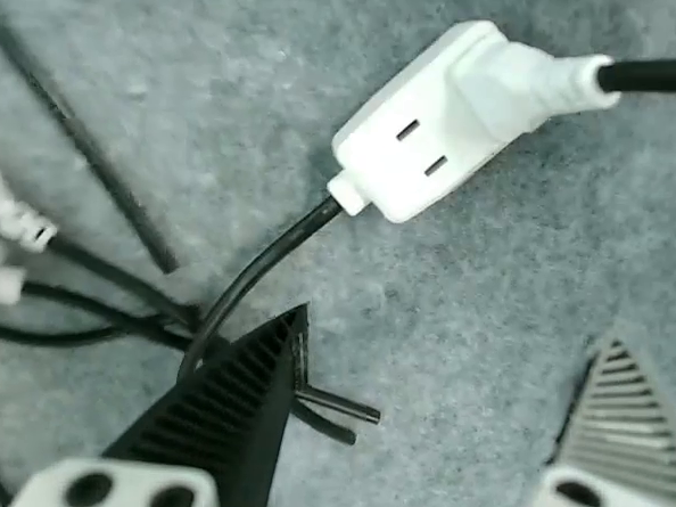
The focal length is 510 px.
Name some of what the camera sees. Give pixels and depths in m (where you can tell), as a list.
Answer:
- black cable (248, 275)
- white rectangular outlet socket block (421, 144): 0.127 m

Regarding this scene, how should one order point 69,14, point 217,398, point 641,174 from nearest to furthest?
point 217,398
point 69,14
point 641,174

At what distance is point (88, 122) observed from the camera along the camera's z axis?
14.4 cm

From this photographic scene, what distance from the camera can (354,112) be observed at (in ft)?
0.475

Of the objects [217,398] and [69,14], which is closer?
[217,398]

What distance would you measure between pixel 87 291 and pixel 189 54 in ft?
0.276

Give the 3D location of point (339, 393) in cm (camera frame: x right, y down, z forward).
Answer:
(0.1, 5.2, 19.1)

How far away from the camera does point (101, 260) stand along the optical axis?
0.522 ft

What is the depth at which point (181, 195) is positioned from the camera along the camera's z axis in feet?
0.505

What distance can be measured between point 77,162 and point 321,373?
0.106 metres

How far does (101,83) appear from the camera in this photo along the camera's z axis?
0.139m

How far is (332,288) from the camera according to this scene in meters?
0.171

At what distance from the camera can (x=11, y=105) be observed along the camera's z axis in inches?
5.54

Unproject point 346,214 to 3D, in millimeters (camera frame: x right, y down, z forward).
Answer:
(3, -12, 159)

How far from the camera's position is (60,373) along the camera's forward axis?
0.183 m

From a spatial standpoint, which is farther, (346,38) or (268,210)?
(268,210)

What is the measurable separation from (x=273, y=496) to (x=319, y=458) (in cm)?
2.9

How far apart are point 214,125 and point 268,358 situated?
0.231 ft
